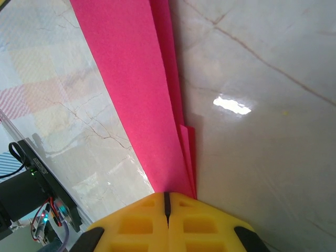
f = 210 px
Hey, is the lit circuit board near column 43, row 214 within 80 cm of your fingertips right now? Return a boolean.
True

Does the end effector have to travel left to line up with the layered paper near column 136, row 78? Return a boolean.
True

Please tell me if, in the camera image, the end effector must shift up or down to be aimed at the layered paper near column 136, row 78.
Up

